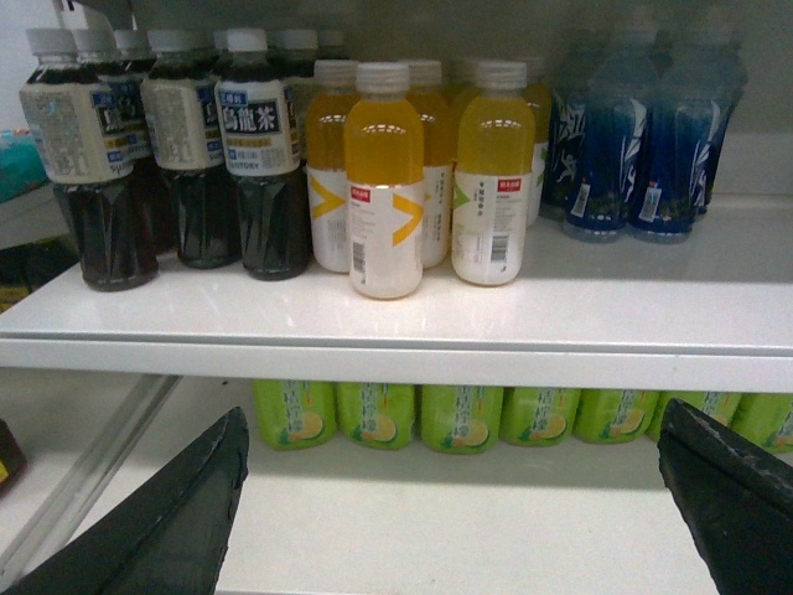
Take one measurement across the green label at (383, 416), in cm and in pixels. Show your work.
Physical size ≈ 9.0 cm
Edges: (340, 416), (414, 416)
Size in pixels = 414 − 340 = 74 px
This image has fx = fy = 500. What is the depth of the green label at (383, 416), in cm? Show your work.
Distance from the camera = focal length × physical size / size in pixels = 500 × 9.0 / 74 = 60.8 cm
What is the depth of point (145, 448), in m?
0.63
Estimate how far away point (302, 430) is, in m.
0.59
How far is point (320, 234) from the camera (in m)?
0.46
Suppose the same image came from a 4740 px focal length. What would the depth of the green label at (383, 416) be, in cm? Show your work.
Distance from the camera = focal length × physical size / size in pixels = 4740 × 9.0 / 74 = 576.5 cm
